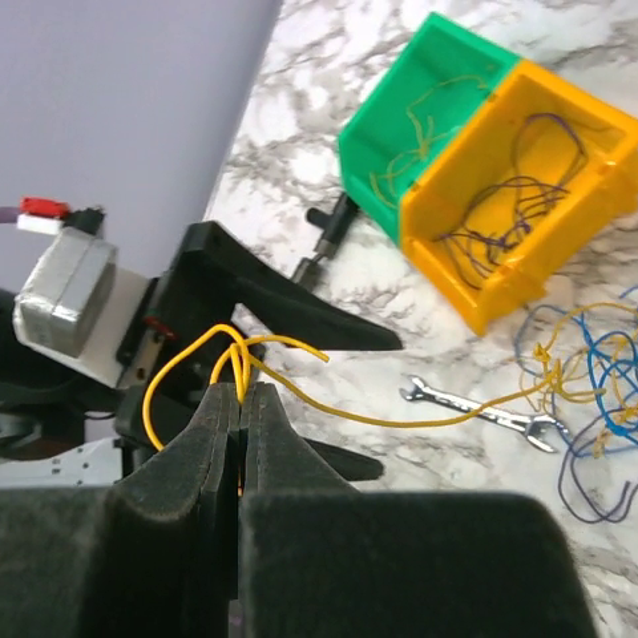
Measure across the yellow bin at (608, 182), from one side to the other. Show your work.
Actual span ~ 12.9 cm
Edge pixels: (456, 138), (581, 245)
Span in pixels = sqrt((581 - 456)**2 + (245 - 138)**2) = 165 px
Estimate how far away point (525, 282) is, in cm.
39.2
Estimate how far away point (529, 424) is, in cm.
41.2
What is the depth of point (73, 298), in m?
0.197
